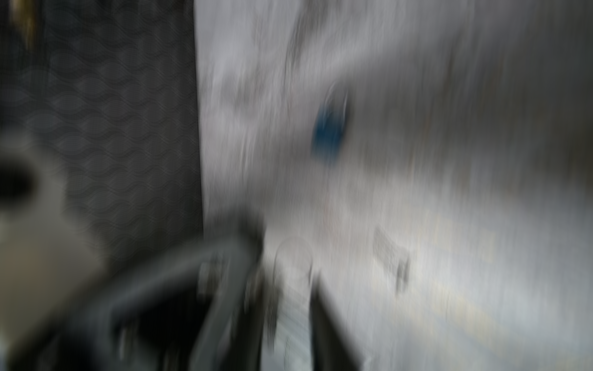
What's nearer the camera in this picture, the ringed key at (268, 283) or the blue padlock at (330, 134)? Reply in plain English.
The ringed key is closer to the camera.
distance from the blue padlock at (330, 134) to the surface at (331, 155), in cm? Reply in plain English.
Approximately 2.2 cm.
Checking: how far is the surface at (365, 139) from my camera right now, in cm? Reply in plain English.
The surface at (365, 139) sits about 22.0 cm away.
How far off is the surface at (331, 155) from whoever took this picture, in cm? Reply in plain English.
23.9 cm, roughly.
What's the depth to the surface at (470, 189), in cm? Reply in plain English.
Close to 16.4 cm.
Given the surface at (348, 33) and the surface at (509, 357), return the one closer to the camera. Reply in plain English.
Closer: the surface at (509, 357)
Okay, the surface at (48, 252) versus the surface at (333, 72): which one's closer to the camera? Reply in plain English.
The surface at (48, 252), I think.
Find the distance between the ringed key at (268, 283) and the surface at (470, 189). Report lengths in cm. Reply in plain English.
Just about 16.2 cm.
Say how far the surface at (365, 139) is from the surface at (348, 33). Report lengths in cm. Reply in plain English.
Close to 10.9 cm.
